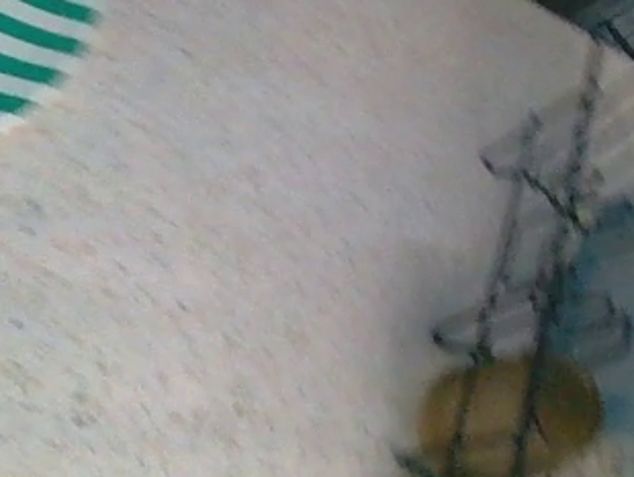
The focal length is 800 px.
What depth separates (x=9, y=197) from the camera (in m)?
0.357

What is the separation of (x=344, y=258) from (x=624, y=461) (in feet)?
0.618

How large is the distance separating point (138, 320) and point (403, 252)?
176mm

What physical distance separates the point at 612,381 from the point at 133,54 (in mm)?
315

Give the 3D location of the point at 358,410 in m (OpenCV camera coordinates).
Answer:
(0.023, 0.093, 0.434)

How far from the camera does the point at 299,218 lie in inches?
17.57

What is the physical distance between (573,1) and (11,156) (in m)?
0.489

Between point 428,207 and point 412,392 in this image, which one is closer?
point 412,392

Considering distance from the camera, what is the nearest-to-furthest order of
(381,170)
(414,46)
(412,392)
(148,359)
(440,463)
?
1. (148,359)
2. (440,463)
3. (412,392)
4. (381,170)
5. (414,46)

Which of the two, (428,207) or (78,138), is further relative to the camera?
(428,207)

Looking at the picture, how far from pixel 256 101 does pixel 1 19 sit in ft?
0.436

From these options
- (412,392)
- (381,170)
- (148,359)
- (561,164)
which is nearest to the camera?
(148,359)

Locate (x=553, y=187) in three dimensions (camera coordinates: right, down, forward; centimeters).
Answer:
(18.2, -4.0, 59.8)

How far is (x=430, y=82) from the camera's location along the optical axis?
54.6 cm

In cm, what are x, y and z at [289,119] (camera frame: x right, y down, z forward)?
(-1.5, -6.8, 46.2)

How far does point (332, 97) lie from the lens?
487mm

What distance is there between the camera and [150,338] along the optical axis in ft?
1.233

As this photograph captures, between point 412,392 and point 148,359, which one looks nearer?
point 148,359

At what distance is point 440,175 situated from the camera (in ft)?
1.730

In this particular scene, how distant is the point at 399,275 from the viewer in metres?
0.479

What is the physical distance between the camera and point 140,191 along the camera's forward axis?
0.394m

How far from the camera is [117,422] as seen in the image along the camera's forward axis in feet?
1.170

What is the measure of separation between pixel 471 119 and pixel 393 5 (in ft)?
0.316
